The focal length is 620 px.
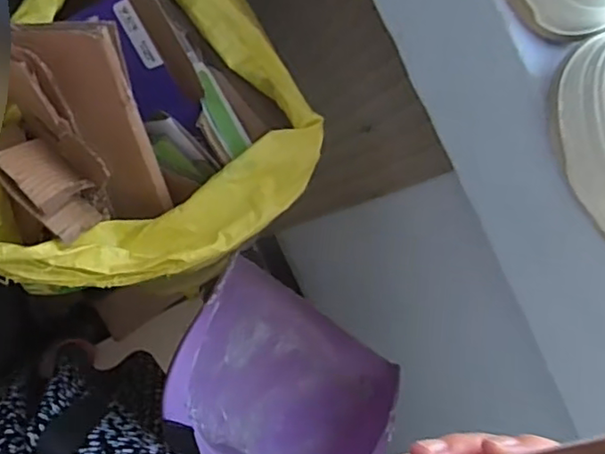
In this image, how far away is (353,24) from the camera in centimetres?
75.6

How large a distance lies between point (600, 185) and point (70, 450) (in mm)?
412

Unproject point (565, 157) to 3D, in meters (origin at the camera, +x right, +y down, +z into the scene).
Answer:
(0.166, -0.044, 0.464)

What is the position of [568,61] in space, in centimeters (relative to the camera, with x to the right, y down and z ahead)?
(16.2, -10.3, 45.2)

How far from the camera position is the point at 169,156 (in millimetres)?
611

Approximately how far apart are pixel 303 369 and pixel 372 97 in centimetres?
34.1

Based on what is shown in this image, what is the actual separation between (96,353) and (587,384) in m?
0.927

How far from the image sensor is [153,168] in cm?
58.7

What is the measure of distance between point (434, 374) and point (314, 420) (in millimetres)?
166

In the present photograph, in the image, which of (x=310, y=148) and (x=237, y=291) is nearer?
(x=310, y=148)

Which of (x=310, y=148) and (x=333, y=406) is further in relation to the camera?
(x=333, y=406)

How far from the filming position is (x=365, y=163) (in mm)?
864

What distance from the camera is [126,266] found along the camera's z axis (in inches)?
22.72

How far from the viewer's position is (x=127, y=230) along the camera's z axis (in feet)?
1.987

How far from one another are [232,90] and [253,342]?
0.307 m

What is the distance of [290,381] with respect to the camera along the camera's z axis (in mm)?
777

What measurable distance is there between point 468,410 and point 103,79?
55.4 centimetres

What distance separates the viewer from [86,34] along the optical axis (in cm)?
49.6

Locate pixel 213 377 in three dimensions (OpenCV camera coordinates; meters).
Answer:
(-0.110, 0.180, 0.723)

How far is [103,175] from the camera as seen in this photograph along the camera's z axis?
0.561m
